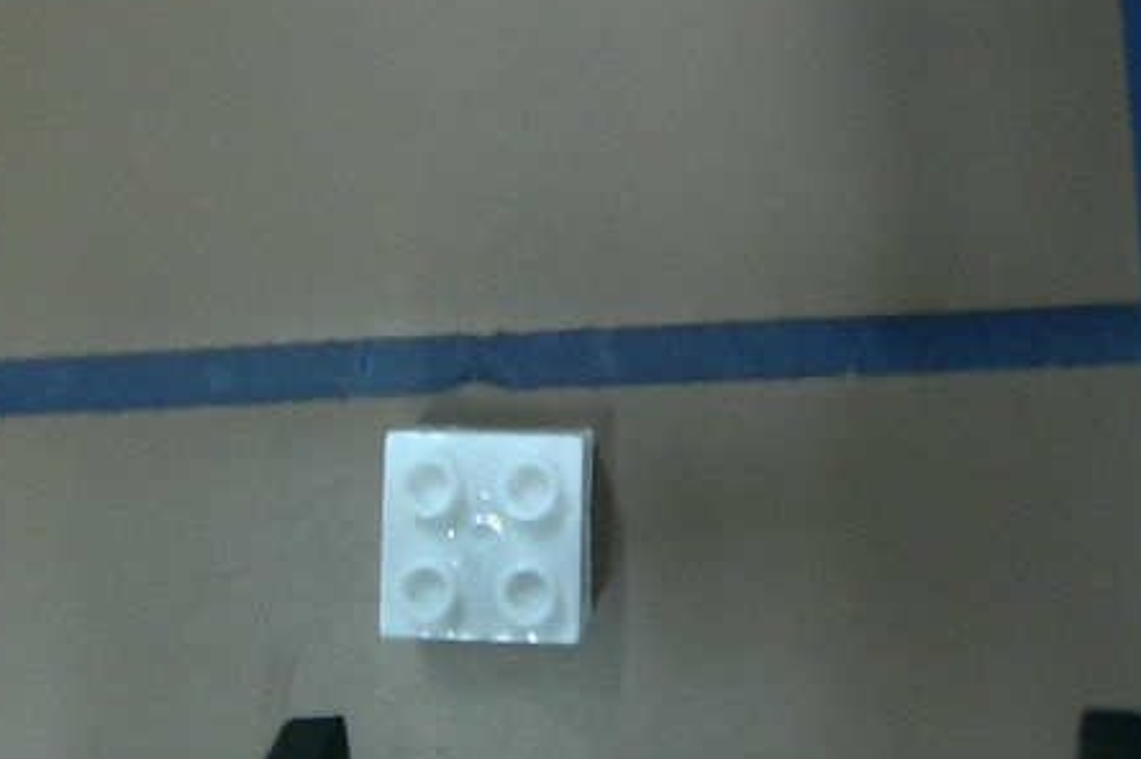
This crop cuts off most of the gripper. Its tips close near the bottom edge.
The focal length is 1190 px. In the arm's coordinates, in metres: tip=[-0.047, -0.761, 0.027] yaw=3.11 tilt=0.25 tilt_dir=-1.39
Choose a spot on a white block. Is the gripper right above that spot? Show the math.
White block: at (485, 511)
Going straight down, the gripper lands at: (716, 662)
Offset right in the picture ≈ -0.037 m
Offset up in the picture ≈ 0.028 m
Picture right, in the arm's axes = (cos(yaw), sin(yaw)) = (cos(3.11), sin(3.11)) = (-1.000, 0.032)
Picture up, in the arm's axes = (-sin(yaw), cos(yaw)) = (-0.032, -1.000)
Move = offset right · picture right + offset up · picture up = -0.037 · (-1.000, 0.032) + 0.028 · (-0.032, -1.000) = (0.036, -0.029) m
Goal = tip + move = (-0.047, -0.761) + (0.036, -0.029) = (-0.011, -0.790) m
Distance to move = √(0.036² + (-0.029)²) = 0.046 m
Lined up (within 0.02 m)? 0.046 ≥ 0.02, so no
